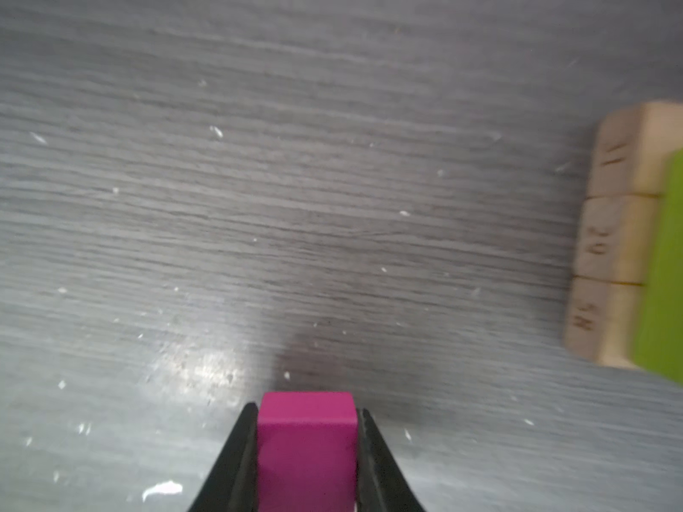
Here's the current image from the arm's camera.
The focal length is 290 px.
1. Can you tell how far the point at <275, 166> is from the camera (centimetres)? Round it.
9 cm
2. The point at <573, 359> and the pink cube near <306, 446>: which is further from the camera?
The point at <573, 359>
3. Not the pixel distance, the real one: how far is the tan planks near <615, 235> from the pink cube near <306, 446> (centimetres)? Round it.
11 cm
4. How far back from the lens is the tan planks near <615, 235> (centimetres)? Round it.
9 cm
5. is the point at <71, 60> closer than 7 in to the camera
Yes
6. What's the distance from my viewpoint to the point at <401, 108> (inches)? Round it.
4 in
